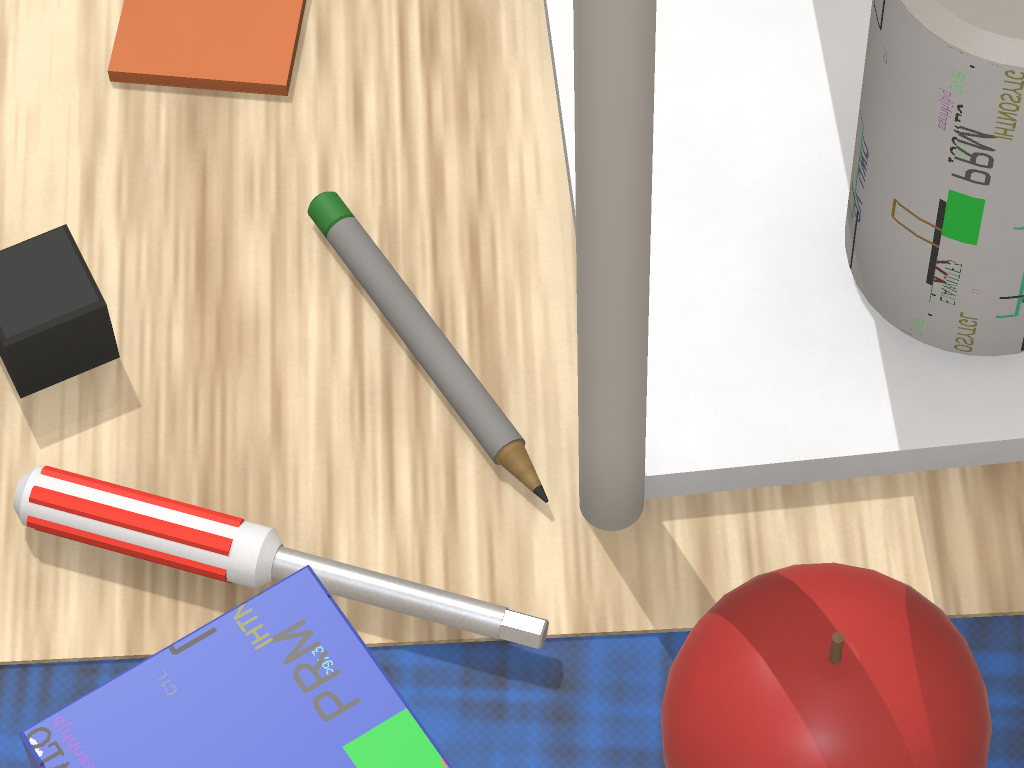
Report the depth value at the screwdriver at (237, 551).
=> The camera sees the screwdriver at (237, 551) at a depth of 718 millimeters.
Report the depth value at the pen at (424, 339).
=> The camera sees the pen at (424, 339) at a depth of 754 millimeters.
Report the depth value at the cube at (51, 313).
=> The camera sees the cube at (51, 313) at a depth of 739 millimeters.
